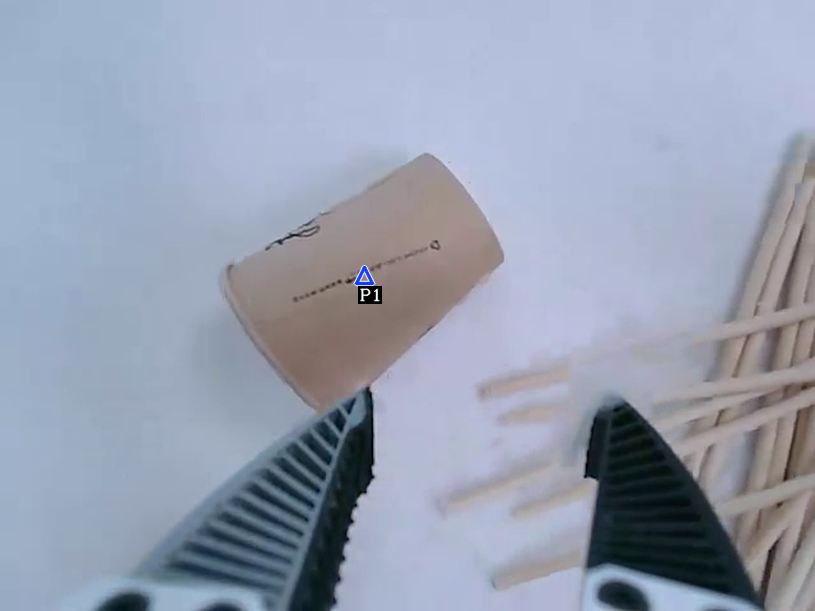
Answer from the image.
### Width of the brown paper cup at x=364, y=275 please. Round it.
6cm

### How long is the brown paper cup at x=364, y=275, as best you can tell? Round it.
9cm

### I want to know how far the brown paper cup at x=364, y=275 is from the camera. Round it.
19cm

